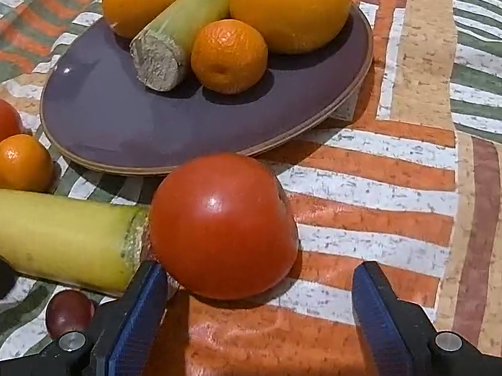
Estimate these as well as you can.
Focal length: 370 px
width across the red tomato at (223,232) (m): 0.045
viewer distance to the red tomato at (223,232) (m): 0.106
